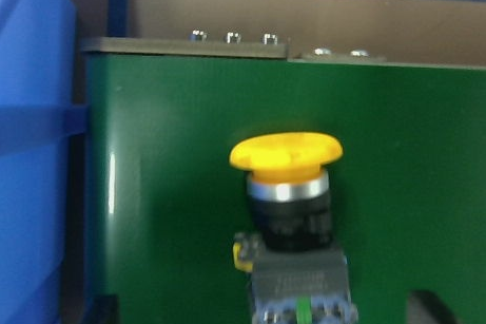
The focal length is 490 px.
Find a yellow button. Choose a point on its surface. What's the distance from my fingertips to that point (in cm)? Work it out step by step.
Where the fingertips would meet: at (259, 306), depth ≈ 16.0 cm
Yellow button: at (285, 157), depth ≈ 17.9 cm
Forward = object depth - fingertip depth = 17.9 - 16.0 = 1.9 cm
Right of the fingertips ≈ 1.1 cm
Down from the fingertips ≈ -4.8 cm
Straight-line distance = √(forward² + right² + down²) = √(1.9² + 1.1² + (-4.8)²) = 5.3 cm
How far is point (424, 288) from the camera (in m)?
0.19
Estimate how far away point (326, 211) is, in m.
0.18
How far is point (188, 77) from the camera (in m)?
0.18
